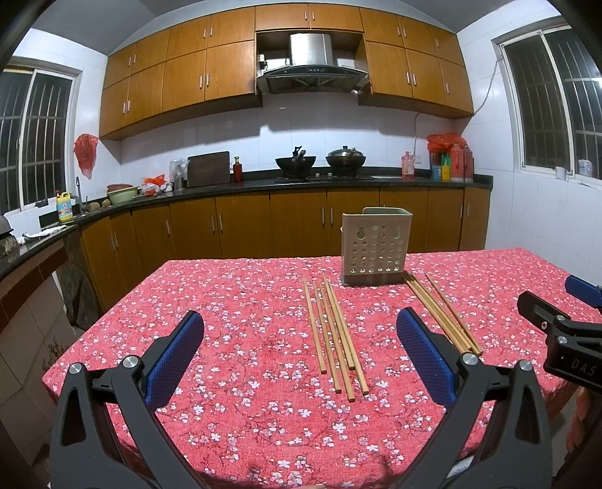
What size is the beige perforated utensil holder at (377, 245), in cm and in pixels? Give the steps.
Actual size ~ 16.0 cm
Edge pixels: (376, 285), (377, 207)
Size in pixels = sqrt((377 - 376)**2 + (285 - 207)**2) = 78 px
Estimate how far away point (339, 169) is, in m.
1.730
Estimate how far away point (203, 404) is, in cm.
19.3
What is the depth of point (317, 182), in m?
1.508
